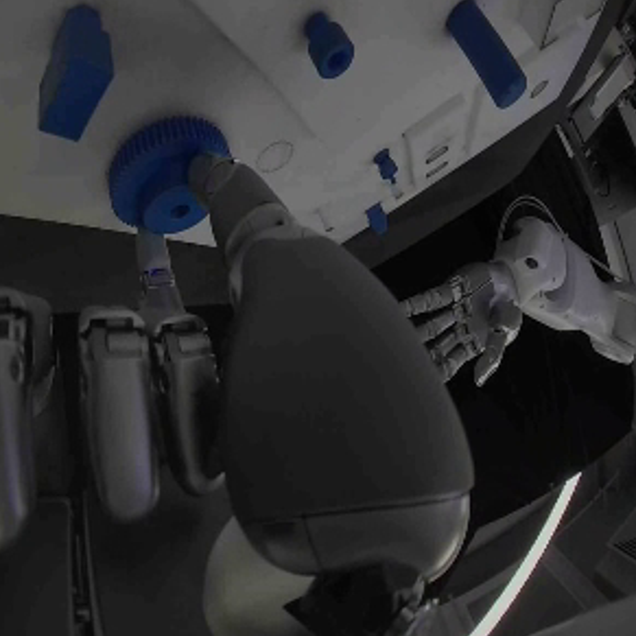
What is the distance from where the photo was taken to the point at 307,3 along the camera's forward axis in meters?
0.069

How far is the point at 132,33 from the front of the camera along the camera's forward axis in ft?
0.189

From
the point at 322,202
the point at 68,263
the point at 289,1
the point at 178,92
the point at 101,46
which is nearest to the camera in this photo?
the point at 101,46

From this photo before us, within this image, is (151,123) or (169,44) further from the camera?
(151,123)

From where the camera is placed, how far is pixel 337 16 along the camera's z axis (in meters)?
0.078

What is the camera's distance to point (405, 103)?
0.167m

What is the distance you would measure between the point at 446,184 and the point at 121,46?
16.35 inches

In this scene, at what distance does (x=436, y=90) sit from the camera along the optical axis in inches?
6.62

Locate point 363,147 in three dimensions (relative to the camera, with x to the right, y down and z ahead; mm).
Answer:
(35, -92, 193)

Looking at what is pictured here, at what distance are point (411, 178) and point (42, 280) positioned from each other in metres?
0.338

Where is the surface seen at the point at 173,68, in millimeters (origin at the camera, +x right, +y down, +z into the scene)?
(-46, -69, 77)

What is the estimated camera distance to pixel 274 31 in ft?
0.239

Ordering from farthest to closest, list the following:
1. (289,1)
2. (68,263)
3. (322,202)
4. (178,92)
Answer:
1. (322,202)
2. (68,263)
3. (178,92)
4. (289,1)

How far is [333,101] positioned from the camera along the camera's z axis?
116mm

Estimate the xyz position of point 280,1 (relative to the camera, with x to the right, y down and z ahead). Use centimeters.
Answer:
(-0.6, -7.2, 6.5)

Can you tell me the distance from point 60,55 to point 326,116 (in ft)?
0.356

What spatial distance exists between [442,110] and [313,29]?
0.156 m

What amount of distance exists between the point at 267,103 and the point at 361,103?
1.81 inches

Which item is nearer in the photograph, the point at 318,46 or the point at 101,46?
the point at 101,46

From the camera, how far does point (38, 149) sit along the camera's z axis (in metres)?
0.066

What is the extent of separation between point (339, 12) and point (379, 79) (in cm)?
4.6

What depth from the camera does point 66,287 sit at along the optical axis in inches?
6.93

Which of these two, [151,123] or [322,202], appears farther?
[322,202]
